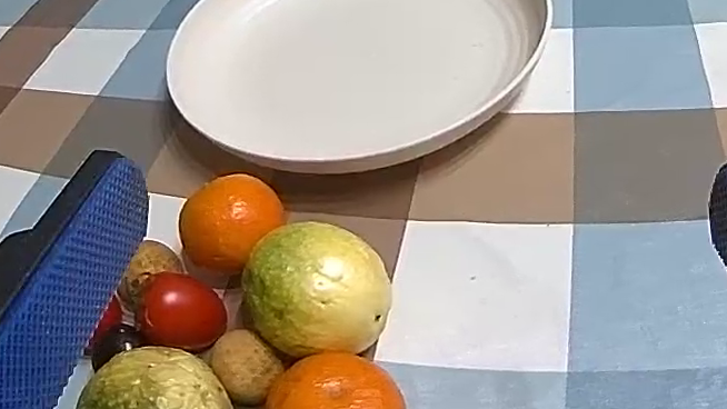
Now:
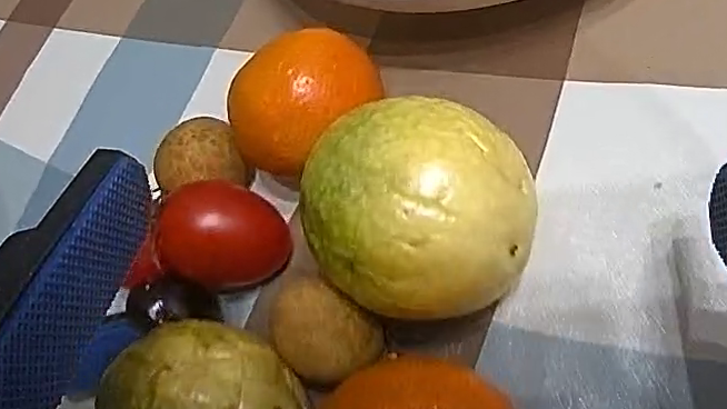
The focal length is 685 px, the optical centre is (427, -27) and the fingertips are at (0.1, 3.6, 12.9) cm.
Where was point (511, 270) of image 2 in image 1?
[375, 331]
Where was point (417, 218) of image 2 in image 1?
[326, 288]
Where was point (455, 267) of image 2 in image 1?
[346, 320]
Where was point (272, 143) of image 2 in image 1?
[218, 245]
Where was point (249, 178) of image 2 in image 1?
[195, 274]
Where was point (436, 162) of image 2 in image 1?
[339, 258]
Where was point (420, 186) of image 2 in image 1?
[329, 270]
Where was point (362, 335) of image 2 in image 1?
[276, 368]
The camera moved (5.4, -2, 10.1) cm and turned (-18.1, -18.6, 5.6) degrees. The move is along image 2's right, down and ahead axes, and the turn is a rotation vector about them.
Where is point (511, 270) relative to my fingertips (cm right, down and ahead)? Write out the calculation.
Match in image 1: (375, 331)
Lens distortion: too large to triangulate
Estimated depth ~ 14.4 cm
Right of the camera ~ 1.9 cm
Down from the camera ~ 6.7 cm
From the fingertips = (right, down, depth) - fingertips = (1.9, 6.7, 14.4) - (0.1, 3.6, 12.9) = (1.8, 3.1, 1.5) cm
If I closed now, would that point be between the fingertips? no
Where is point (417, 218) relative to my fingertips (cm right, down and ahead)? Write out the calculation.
Match in image 1: (326, 288)
Lens distortion: too large to triangulate
Estimated depth ~ 13.6 cm
Right of the camera ~ -0.2 cm
Down from the camera ~ 5.1 cm
From the fingertips = (right, down, depth) - fingertips = (-0.2, 5.1, 13.6) - (0.1, 3.6, 12.9) = (-0.3, 1.5, 0.7) cm
If I closed now, would that point be between the fingertips? maybe
